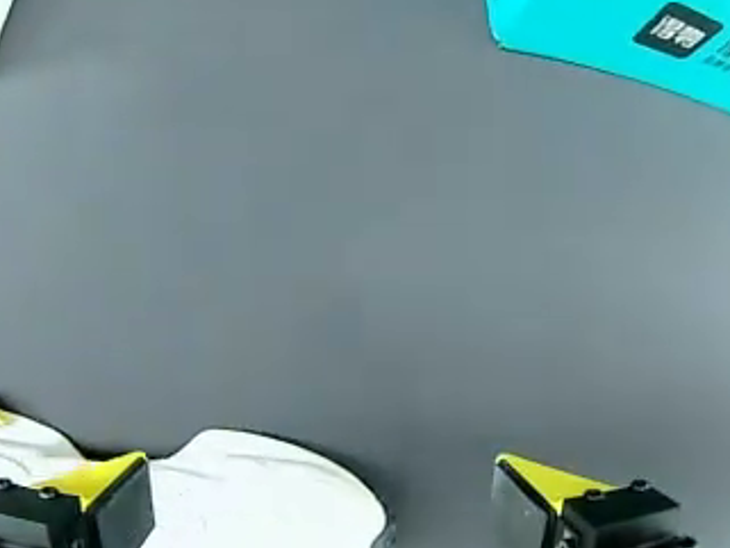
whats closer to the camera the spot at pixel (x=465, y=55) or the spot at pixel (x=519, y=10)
The spot at pixel (x=519, y=10).
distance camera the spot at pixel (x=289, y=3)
31.0cm.
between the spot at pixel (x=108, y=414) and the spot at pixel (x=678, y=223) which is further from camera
The spot at pixel (x=678, y=223).
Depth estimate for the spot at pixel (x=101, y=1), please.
29.6cm.
